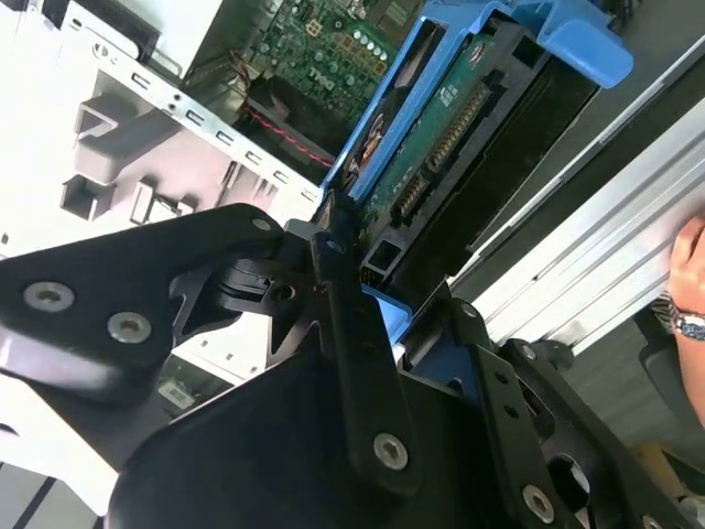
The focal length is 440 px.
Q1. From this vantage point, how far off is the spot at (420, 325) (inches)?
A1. 5.2 inches.

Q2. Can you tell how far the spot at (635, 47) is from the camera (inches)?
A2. 12.6 inches.

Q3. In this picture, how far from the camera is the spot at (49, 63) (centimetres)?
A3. 42.8 centimetres.

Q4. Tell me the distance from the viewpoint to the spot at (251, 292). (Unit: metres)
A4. 0.109 metres.

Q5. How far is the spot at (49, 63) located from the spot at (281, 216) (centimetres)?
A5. 27.3 centimetres.

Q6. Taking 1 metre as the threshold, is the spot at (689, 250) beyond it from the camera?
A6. No.

